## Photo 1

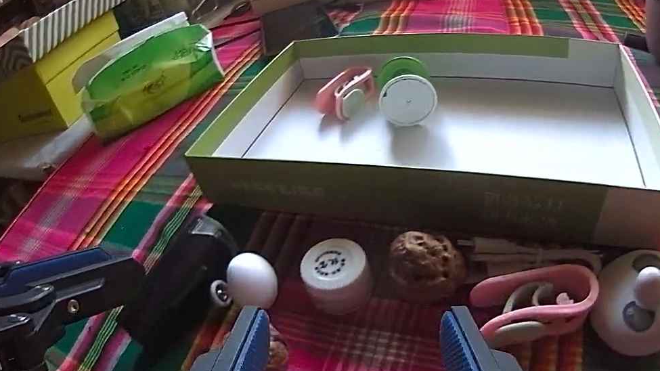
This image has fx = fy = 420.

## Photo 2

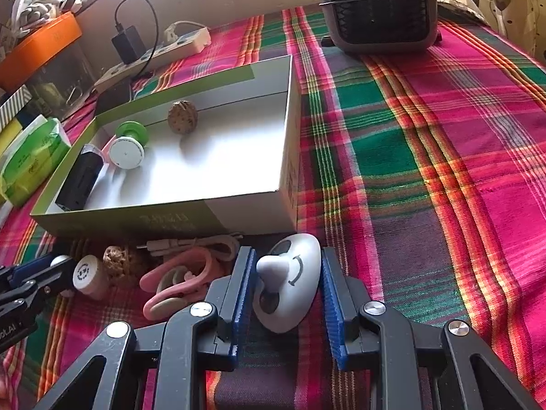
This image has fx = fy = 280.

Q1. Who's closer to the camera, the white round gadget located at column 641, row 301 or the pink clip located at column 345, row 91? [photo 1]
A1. the white round gadget

